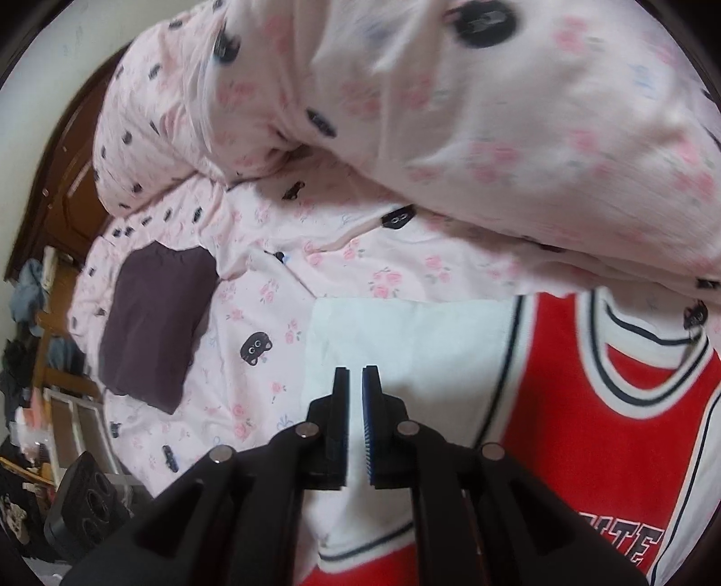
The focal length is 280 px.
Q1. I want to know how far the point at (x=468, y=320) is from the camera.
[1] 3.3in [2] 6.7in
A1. [2]

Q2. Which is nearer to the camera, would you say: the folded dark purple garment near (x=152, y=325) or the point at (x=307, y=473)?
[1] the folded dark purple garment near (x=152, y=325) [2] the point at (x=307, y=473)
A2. [2]

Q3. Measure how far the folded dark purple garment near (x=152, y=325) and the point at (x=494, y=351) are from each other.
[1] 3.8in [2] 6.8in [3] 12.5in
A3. [3]

